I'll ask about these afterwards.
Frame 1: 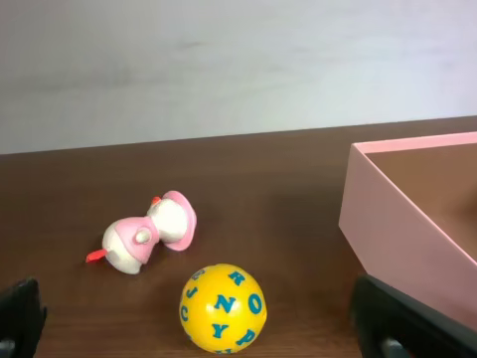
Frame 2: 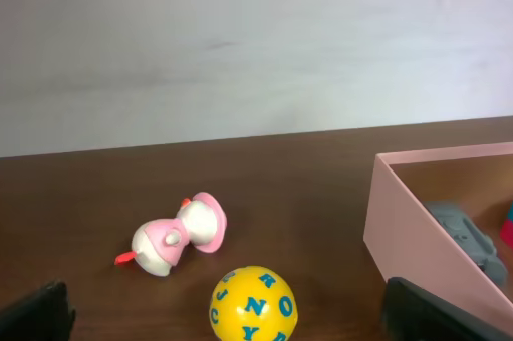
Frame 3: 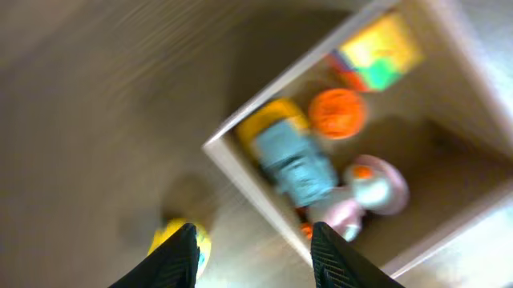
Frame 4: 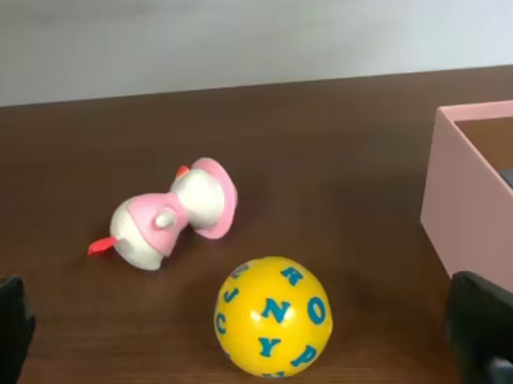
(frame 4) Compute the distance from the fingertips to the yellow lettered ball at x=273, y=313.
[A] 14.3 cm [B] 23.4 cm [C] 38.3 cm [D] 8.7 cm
[A] 14.3 cm

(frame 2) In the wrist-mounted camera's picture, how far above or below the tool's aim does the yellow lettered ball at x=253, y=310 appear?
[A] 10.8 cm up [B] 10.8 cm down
[B] 10.8 cm down

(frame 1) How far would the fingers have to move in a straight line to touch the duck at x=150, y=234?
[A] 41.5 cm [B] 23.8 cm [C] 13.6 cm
[B] 23.8 cm

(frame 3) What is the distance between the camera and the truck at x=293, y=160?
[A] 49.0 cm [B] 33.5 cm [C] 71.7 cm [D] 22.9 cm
[D] 22.9 cm

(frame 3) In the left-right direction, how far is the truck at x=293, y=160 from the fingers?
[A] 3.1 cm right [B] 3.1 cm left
[A] 3.1 cm right

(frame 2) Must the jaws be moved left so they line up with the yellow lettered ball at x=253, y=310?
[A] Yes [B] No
[B] No

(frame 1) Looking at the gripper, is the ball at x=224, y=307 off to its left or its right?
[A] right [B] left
[A] right

